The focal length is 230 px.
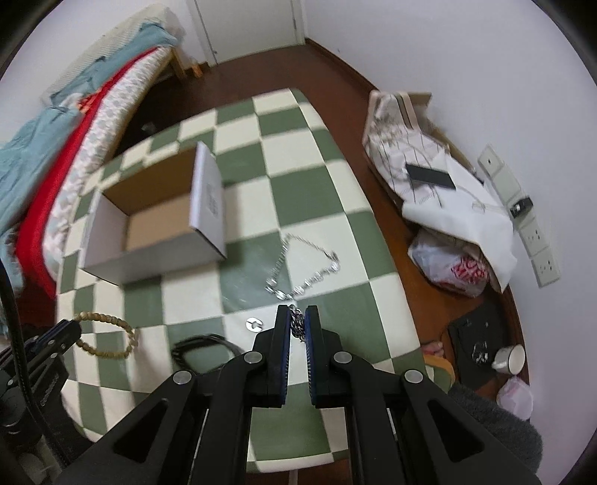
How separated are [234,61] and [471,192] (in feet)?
6.97

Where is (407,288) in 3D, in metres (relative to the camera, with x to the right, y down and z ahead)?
(0.334, 0.106, 0.636)

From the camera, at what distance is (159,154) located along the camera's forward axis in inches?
13.37

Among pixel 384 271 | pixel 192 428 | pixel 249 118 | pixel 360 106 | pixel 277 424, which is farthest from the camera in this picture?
pixel 360 106

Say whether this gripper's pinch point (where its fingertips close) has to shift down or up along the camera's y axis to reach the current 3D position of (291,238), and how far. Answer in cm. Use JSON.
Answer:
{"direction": "up", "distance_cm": 5.3}

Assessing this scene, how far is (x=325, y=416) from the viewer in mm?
174

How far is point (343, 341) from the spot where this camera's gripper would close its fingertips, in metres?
0.09

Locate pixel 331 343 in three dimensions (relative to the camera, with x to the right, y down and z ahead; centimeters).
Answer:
(1.3, 3.4, 8.2)

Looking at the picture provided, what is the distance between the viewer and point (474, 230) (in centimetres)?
40.5

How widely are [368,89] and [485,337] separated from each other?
1.31 metres

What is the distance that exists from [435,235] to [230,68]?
1.99m

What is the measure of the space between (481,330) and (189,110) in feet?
6.09

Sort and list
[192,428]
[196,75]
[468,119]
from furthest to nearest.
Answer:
[196,75]
[468,119]
[192,428]

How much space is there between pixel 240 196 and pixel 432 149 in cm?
66.4

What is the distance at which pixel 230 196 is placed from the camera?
0.908ft

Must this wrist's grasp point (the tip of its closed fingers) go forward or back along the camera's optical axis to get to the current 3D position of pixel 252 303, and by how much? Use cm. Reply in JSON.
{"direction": "forward", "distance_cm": 9.4}

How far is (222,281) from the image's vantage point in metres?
0.23

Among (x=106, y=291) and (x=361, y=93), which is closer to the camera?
(x=106, y=291)

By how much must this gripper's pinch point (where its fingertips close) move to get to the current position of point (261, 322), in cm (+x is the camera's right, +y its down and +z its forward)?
(-3.6, 3.0, 8.6)

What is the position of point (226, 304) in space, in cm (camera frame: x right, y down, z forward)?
(-7.3, 5.2, 22.5)

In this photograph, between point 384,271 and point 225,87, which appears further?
point 225,87

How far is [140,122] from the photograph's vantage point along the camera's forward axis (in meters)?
1.24

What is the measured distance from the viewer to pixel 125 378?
197mm

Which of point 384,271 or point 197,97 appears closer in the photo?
point 384,271

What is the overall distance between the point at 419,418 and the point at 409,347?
17.5cm

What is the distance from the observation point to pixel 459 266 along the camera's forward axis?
487 mm

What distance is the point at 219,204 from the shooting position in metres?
0.26
